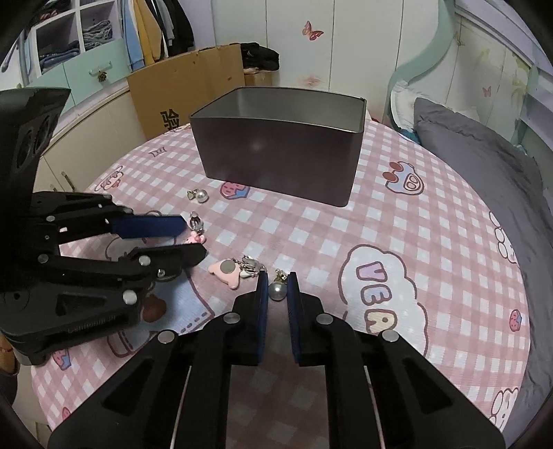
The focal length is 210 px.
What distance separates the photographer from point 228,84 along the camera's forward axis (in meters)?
0.731

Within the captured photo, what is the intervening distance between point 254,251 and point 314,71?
52.38 inches

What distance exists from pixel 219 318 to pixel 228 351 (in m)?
0.015

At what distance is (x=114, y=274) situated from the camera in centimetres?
7.8

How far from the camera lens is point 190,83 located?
1.987 feet

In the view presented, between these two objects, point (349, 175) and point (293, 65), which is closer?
point (349, 175)

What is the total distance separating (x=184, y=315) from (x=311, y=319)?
0.082m

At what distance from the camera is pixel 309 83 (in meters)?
1.110

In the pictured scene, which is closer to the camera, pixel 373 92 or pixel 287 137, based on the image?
pixel 287 137

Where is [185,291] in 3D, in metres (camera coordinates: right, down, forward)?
(-0.059, 0.043, 0.127)

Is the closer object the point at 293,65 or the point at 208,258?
the point at 208,258

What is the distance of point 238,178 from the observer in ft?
0.616

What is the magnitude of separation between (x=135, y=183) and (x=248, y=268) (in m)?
0.181

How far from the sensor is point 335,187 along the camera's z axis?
15.6 centimetres

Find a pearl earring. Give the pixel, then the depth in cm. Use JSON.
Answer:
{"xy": [277, 291], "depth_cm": 12.1}

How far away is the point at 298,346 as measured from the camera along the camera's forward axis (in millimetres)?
69

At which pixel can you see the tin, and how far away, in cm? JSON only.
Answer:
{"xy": [280, 152], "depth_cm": 15.1}

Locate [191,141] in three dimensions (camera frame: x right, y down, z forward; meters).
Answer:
(-0.113, -0.114, 0.258)

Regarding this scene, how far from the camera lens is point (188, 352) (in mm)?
65
